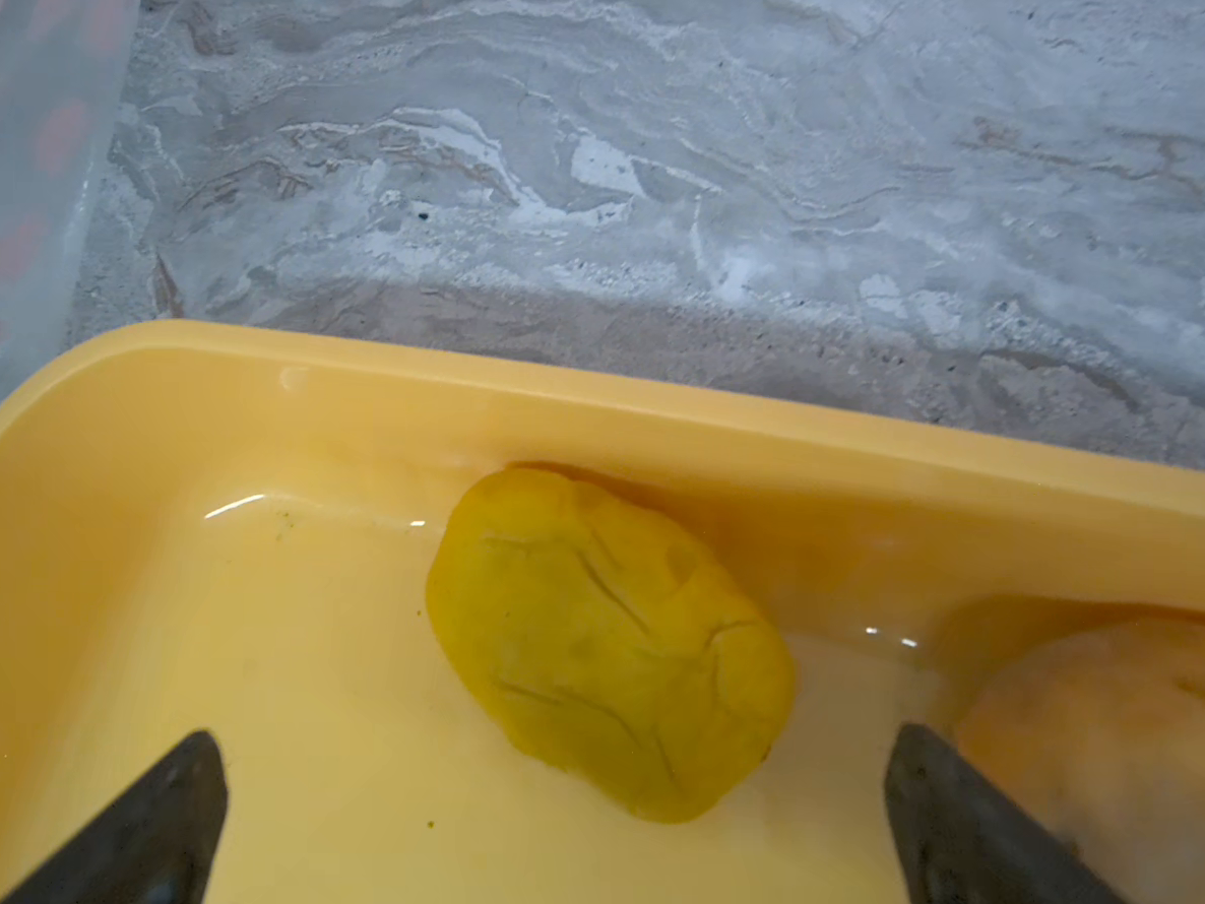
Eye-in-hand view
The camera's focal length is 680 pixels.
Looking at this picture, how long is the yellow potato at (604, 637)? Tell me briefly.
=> Around 3 inches, longest side.
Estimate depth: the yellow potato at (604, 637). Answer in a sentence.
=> The camera is 6 inches from the yellow potato at (604, 637).
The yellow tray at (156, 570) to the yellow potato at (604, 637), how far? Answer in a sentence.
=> It comes to 6 inches.
